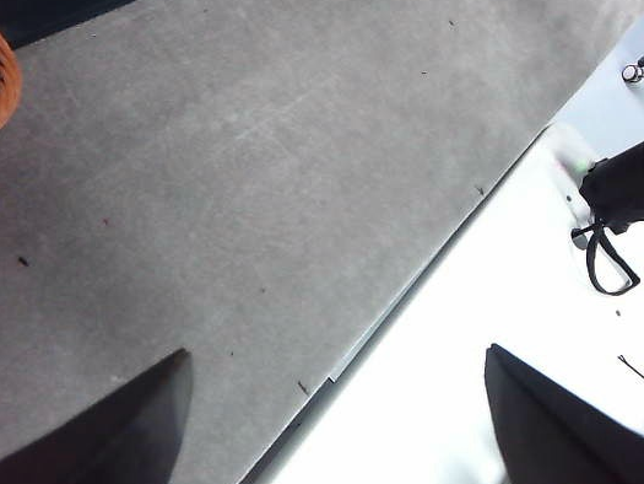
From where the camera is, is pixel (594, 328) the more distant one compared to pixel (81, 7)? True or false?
true
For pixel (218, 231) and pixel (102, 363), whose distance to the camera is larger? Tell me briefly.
Between pixel (102, 363) and pixel (218, 231), the one that lies farther from the camera is pixel (218, 231).
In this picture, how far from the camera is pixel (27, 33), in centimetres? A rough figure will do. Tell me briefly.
The estimated depth of pixel (27, 33) from the camera is 30cm.
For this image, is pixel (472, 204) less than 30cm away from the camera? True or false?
false
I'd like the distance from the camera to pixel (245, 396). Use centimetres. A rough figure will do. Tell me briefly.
The camera sees pixel (245, 396) at a depth of 30cm.
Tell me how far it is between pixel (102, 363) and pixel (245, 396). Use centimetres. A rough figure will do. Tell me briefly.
The distance of pixel (102, 363) from pixel (245, 396) is about 7cm.
